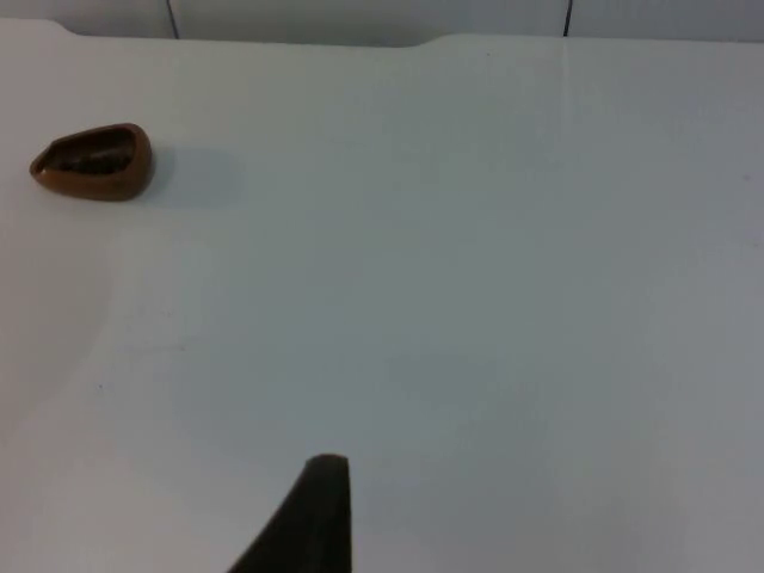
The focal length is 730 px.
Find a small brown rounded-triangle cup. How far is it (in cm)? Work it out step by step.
Location: (102, 164)
Edges: (32, 162), (151, 162)
Apparent size = 151 - 32 = 119 px
Real size ≈ 9.5 cm
Distance = focal length × real size / apparent size = 730 × 9.5 / 119 = 58.3 cm
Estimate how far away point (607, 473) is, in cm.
41.6
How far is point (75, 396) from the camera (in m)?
0.46
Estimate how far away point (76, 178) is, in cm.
56.9
